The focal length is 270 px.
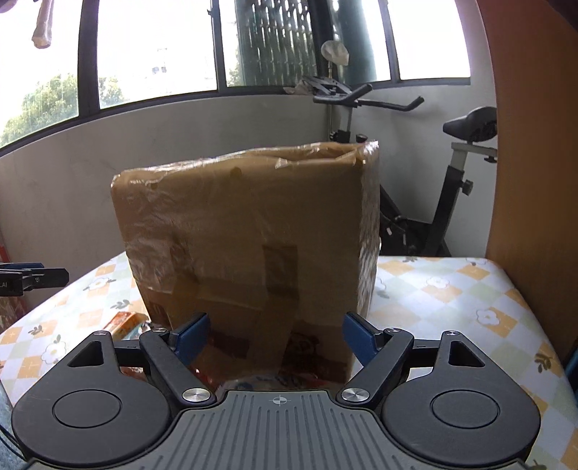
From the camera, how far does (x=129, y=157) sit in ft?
3.49

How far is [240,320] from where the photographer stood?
263 mm

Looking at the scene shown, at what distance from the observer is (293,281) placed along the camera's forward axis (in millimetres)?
220

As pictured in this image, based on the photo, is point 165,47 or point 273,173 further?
point 165,47

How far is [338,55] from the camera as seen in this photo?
139.6 centimetres

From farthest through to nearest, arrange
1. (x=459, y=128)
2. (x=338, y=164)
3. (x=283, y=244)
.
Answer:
(x=459, y=128)
(x=283, y=244)
(x=338, y=164)

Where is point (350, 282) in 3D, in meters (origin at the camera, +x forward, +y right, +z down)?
(0.204, 0.054, 0.022)

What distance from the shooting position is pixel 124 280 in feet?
1.70

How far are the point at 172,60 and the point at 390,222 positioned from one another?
1423mm

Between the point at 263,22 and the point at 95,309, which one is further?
the point at 263,22

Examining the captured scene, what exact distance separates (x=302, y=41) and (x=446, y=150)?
1343mm

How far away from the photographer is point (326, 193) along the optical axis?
17.9 centimetres

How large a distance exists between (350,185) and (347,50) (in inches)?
74.22

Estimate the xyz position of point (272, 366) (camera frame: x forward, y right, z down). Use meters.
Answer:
(0.213, -0.006, 0.093)

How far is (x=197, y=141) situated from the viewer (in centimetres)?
119.9

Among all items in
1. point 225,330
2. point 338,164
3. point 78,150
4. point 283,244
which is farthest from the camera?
point 78,150

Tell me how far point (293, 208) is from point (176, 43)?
1.62 meters

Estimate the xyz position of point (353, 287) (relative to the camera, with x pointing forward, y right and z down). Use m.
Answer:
(0.205, 0.057, 0.026)

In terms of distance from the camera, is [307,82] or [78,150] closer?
[78,150]

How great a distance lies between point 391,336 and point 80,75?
166.3 cm

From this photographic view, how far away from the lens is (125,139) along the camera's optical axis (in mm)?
1026

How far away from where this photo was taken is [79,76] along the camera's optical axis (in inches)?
35.24

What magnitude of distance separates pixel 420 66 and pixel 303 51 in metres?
0.90
